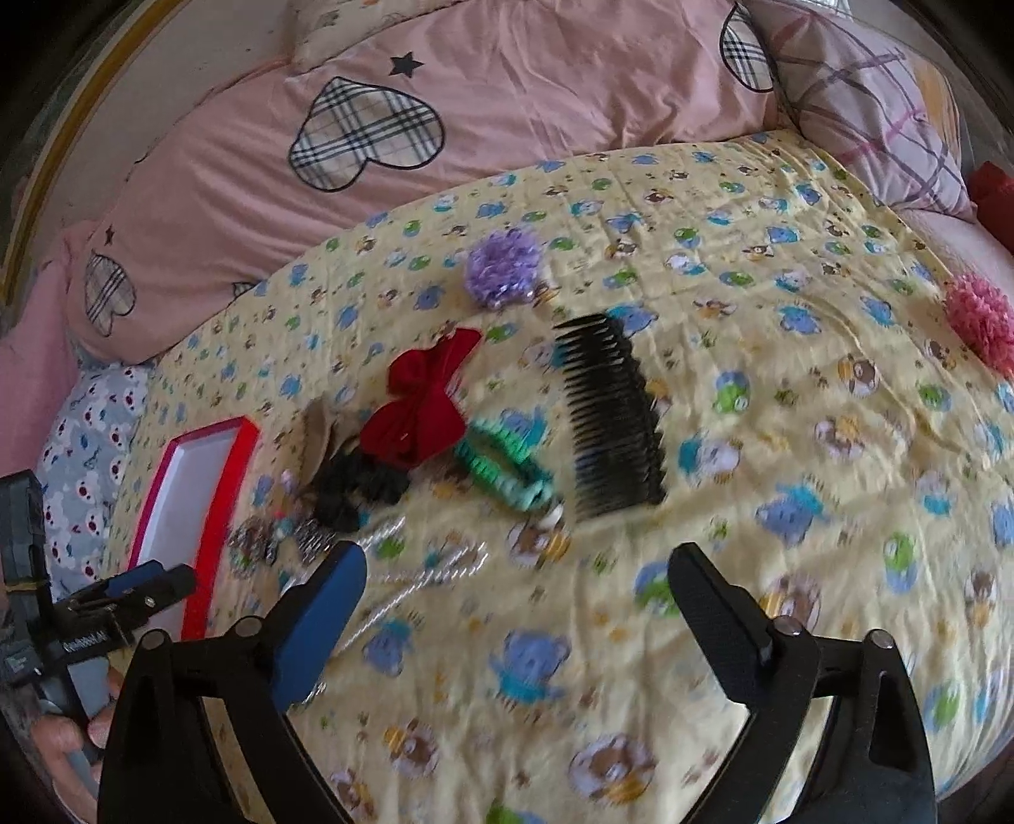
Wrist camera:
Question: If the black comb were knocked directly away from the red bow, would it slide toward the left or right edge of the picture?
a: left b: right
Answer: b

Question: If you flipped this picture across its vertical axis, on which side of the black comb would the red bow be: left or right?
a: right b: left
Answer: a

